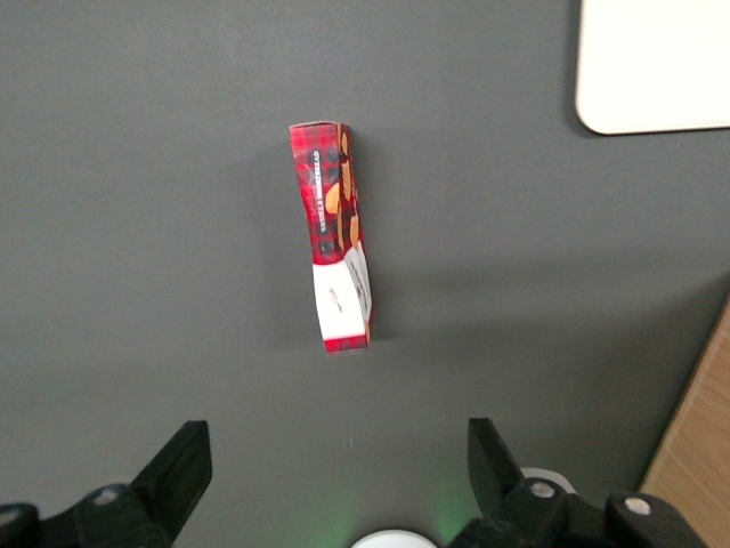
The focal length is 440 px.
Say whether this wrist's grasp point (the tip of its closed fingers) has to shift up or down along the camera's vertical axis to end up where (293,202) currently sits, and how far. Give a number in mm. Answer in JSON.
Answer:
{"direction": "up", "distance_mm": 136}

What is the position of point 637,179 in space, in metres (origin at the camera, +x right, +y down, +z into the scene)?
(0.289, -0.108, 0.472)

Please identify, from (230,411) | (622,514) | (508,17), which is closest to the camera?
(622,514)

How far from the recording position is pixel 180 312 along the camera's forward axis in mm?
518

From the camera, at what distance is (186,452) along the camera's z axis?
0.129 m

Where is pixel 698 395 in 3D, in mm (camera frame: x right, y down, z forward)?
(388, 136, 517)

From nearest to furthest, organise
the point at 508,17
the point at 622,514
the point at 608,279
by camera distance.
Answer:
the point at 622,514
the point at 508,17
the point at 608,279

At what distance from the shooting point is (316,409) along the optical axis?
55.4cm

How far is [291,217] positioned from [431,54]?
0.720 ft

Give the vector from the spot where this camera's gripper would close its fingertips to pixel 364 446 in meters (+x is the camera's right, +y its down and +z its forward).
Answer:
(0.007, 0.163, 0.407)

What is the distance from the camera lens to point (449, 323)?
0.521 meters

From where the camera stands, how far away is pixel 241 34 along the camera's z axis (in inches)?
17.03

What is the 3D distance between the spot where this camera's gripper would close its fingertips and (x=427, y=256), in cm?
35.2

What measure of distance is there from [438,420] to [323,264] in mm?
277

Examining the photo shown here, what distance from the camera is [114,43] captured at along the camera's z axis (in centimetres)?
43.5

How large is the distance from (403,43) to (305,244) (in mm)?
228

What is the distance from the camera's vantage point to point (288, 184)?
0.475m

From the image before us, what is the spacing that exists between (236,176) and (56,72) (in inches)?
7.91

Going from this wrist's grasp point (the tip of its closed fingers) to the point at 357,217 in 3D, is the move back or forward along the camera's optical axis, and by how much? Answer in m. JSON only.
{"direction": "forward", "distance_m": 0.311}

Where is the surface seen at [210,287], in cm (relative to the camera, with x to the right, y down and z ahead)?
(-18.2, 0.8, 50.9)

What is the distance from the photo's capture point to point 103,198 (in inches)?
18.86

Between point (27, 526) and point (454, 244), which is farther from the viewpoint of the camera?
point (454, 244)

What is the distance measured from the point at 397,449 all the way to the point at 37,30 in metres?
0.603

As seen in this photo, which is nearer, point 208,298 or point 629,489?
point 208,298

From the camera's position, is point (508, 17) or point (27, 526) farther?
point (508, 17)

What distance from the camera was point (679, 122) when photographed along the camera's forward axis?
454mm

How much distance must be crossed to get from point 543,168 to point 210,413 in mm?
489
